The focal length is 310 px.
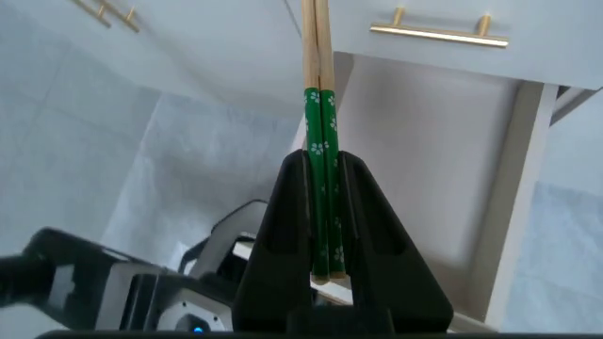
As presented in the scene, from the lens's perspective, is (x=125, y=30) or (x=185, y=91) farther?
(x=185, y=91)

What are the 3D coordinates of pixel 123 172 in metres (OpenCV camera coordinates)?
(-0.724, 0.014, 1.254)

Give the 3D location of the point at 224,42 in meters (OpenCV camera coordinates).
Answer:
(-0.141, -0.234, 0.567)

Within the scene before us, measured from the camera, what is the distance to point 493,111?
591mm

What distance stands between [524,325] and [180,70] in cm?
114.7

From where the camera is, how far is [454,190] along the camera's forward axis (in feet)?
1.904

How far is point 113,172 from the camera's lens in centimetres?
121.3

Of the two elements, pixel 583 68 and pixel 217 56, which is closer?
pixel 583 68

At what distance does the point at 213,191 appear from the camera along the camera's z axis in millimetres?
1156

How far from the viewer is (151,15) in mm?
555

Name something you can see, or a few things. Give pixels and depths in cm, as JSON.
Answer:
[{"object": "open drawer", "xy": [425, 161], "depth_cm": 61.0}, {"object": "chopsticks", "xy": [318, 122], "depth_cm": 13.3}]

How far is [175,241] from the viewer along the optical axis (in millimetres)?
1176

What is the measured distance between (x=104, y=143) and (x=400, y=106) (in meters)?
1.065

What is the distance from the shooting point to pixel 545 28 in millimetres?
329

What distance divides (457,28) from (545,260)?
31.01 inches

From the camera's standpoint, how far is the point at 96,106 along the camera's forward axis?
1.069 m

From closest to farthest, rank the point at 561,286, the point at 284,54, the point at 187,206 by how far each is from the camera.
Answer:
1. the point at 284,54
2. the point at 561,286
3. the point at 187,206

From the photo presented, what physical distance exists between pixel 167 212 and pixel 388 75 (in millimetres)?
970
